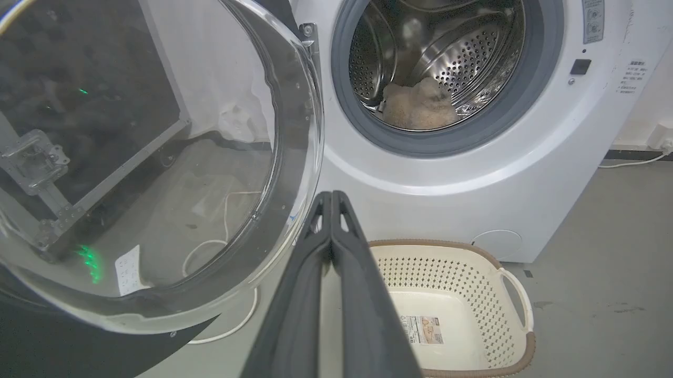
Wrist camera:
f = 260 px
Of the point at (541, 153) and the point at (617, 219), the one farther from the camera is the point at (617, 219).
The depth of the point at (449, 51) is 27.7 inches.
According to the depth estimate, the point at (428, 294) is 23.5 inches from the camera.
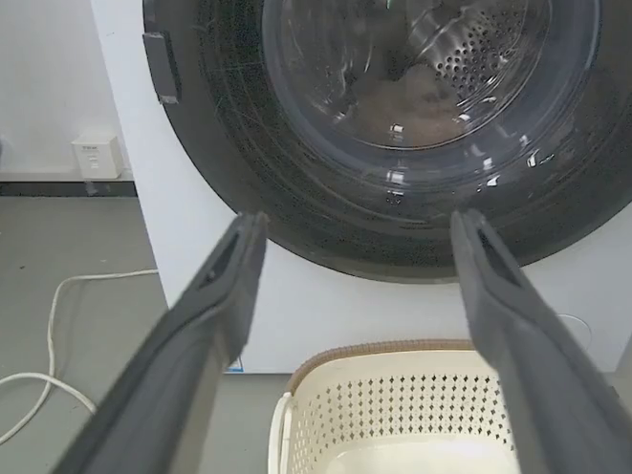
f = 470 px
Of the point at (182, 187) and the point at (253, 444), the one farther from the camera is the point at (253, 444).
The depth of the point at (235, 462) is 24.6 inches.
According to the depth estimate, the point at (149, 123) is 18.9 inches from the camera.
